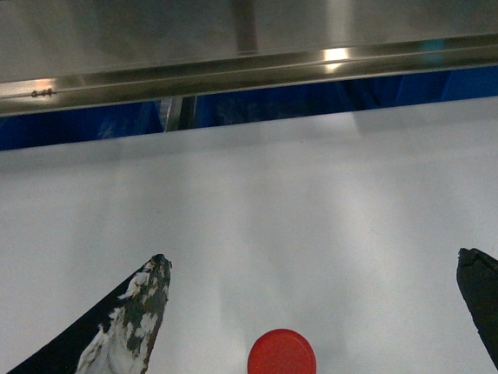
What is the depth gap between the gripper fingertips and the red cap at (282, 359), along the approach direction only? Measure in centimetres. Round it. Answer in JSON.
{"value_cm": 4}
